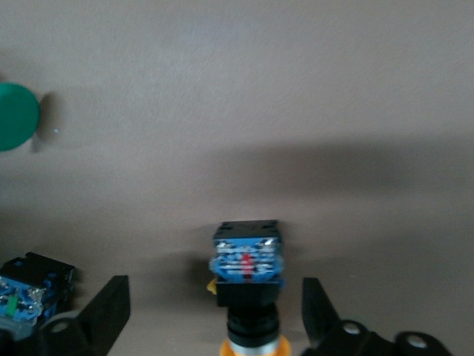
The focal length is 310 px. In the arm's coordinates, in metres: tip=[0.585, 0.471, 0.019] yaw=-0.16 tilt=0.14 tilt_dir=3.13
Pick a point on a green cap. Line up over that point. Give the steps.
Green cap: at (10, 105)
Going straight down, the gripper lands at: (218, 285)
Offset right in the image ≈ -0.107 m
Offset up in the image ≈ 0.096 m
Image right, in the arm's axes = (cos(yaw), sin(yaw)) = (cos(-0.16), sin(-0.16)) = (0.987, -0.159)
Image up, in the arm's axes = (-sin(yaw), cos(yaw)) = (0.159, 0.987)
Move = offset right · image right + offset up · image up = -0.107 · (0.987, -0.159) + 0.096 · (0.159, 0.987) = (-0.090, 0.112) m
Goal = tip + move = (0.585, 0.471) + (-0.090, 0.112) = (0.495, 0.583) m
Length of the move = √((-0.090)² + 0.112²) = 0.144 m
Already lined up (within 0.02 m)? 0.144 ≥ 0.02, so no
